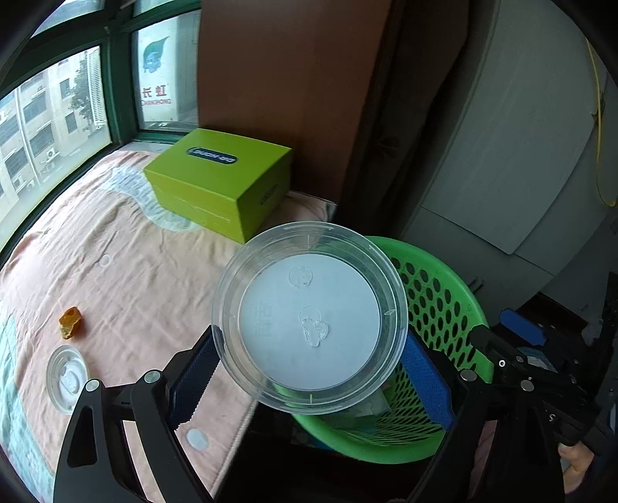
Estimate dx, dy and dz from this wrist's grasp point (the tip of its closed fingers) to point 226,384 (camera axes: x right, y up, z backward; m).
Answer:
(-0.085, -0.091, -0.085)

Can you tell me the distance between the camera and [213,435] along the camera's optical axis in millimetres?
178

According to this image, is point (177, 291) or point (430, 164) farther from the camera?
point (430, 164)

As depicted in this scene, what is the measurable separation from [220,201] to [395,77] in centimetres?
53.4

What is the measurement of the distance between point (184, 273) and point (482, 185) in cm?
67.3

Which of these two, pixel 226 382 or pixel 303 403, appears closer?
pixel 303 403

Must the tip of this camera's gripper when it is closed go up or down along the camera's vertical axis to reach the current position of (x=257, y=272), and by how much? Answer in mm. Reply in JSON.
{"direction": "up", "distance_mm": 30}

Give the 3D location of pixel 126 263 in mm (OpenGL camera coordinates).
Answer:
(-276, 0, -285)

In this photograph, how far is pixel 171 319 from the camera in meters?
0.248

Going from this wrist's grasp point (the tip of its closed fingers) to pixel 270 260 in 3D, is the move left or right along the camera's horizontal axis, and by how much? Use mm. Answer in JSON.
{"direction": "left", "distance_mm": 19}

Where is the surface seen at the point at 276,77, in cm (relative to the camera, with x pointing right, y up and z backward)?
(-4.8, 27.9, -27.5)

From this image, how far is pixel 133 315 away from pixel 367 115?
0.426m

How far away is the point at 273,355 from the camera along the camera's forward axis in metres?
0.107

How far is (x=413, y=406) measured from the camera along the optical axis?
0.298 metres

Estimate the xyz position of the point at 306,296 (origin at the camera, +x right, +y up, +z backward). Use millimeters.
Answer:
(-1, -16, -115)

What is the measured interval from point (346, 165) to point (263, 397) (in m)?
0.351

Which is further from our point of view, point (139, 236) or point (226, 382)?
point (139, 236)

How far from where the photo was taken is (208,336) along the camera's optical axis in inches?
3.96

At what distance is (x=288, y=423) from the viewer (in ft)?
1.180

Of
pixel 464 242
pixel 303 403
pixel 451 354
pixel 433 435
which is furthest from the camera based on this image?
pixel 464 242

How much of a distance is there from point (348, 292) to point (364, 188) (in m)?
0.679

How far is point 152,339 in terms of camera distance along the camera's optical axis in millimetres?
229

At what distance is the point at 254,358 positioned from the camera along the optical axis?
106 mm

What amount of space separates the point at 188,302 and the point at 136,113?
2.436 feet

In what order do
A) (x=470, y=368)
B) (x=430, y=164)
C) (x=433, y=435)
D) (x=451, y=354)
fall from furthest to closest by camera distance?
(x=430, y=164) → (x=451, y=354) → (x=470, y=368) → (x=433, y=435)

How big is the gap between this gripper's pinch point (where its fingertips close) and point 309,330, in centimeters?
2.1

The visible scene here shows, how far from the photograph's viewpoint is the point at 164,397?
0.062 metres
